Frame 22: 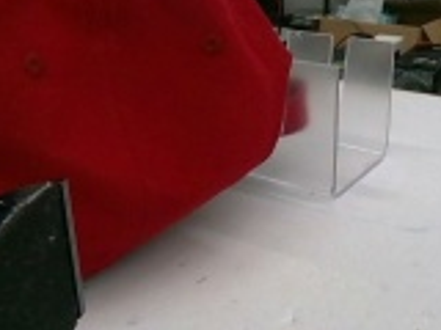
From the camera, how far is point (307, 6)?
3354 mm
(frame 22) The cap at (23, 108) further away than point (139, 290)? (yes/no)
No
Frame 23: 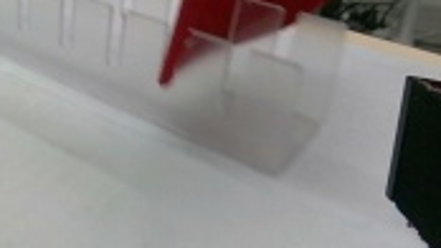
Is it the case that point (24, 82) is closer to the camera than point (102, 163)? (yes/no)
No
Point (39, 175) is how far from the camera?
279 mm
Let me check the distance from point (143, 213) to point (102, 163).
43 mm
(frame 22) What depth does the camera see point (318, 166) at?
291 mm
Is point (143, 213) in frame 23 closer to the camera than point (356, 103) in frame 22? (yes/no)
Yes
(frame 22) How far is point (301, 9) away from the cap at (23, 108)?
3330 mm
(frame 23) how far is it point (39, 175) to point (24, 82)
100 mm
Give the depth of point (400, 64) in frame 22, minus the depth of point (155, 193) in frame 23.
1506 mm
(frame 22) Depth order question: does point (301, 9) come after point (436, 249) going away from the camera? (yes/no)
Yes
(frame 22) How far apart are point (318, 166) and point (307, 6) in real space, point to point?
3221 mm
